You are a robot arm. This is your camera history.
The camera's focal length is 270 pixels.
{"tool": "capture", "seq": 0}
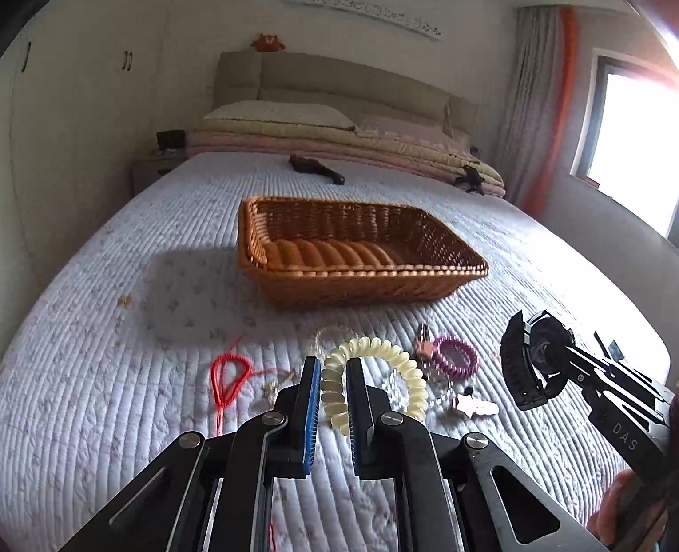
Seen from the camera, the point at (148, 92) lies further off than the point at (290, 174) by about 41.5 cm.
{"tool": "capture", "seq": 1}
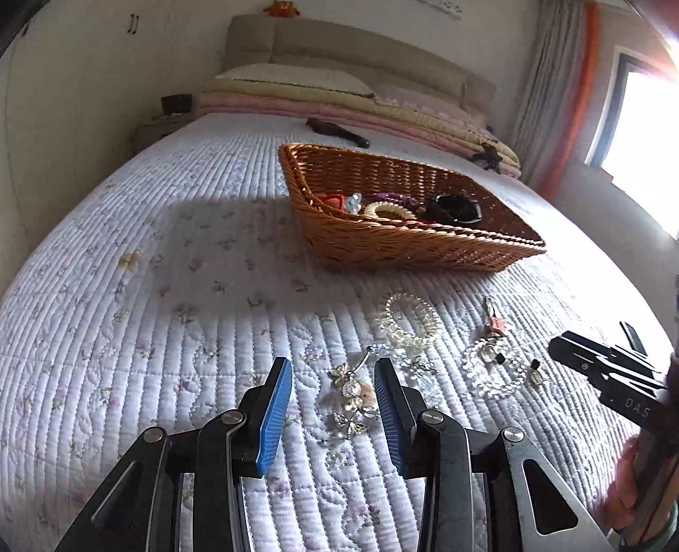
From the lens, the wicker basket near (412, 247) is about 20.3 cm away.
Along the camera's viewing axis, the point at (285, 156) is 23.7 cm out.
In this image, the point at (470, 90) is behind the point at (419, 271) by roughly 127.1 cm.
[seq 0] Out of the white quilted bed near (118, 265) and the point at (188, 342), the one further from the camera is the white quilted bed near (118, 265).
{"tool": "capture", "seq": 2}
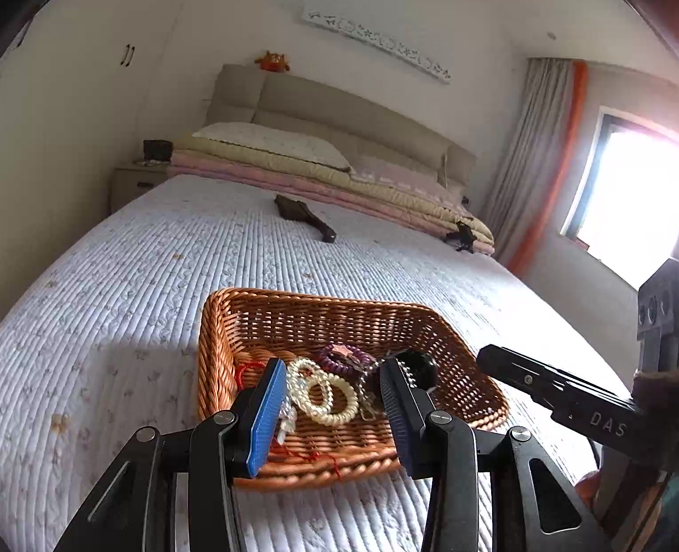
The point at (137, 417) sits 15.5 cm from the camera.
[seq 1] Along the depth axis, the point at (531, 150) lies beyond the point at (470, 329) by 146.4 cm.
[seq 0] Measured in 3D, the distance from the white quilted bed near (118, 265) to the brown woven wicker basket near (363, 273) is 31.4 cm.
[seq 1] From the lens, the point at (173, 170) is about 33.8 cm away.
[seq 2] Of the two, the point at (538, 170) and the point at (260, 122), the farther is the point at (538, 170).
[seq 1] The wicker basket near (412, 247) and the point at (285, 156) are 14.3 cm apart.
